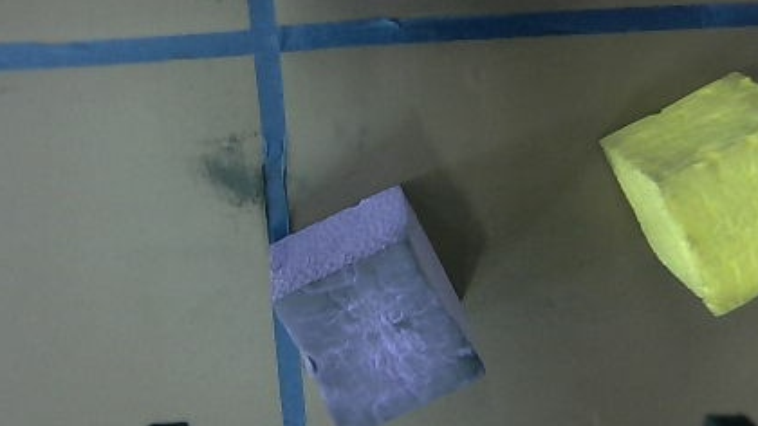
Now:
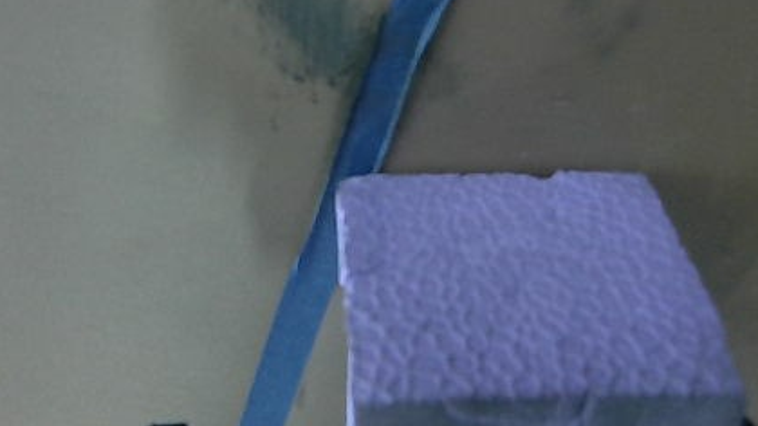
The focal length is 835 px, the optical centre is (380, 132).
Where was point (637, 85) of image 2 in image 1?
[381, 157]
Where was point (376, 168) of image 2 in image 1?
[288, 232]
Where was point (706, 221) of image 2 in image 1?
[447, 206]
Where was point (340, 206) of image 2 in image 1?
[271, 254]
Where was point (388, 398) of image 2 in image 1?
[282, 295]
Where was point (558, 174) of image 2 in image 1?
[362, 201]
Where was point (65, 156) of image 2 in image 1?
[154, 276]
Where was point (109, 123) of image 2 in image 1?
[167, 254]
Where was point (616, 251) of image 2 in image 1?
[374, 223]
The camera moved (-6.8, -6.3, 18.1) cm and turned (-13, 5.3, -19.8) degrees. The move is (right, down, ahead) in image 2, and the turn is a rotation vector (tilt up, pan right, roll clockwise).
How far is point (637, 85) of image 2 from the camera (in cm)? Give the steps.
Match in image 1: (381, 157)
Lens distortion: small
Without the rotation = (381, 157) rotated by (13, -5.3, 19.8) degrees = (328, -46)
Shift in x = 328 − 637 = -309 px
Pixels from centre = 328 − 380 = -52 px
Depth = (focal length × move right − pixels from centre × move ahead) ÷ shift = (835 × (-6.8) − (-52) × 18.1) ÷ (-309) = (-5678 − (-941.2)) ÷ (-309) = -4736.8 ÷ (-309) = 15.3 cm
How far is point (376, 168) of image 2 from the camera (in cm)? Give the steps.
Match in image 1: (288, 232)
Lens distortion: small
Without the rotation = (288, 232) rotated by (13, -5.3, 19.8) degrees = (213, -6)
Shift in y = -6 − 168 = -174 px
Pixels from centre = -6 − 132 = -138 px
Depth = (focal length × move down − pixels from centre × move ahead) ÷ shift = (835 × (-6.3) − (-138) × 18.1) ÷ (-174) = (-5260.5 − (-2497.8)) ÷ (-174) = -2762.7 ÷ (-174) = 15.9 cm
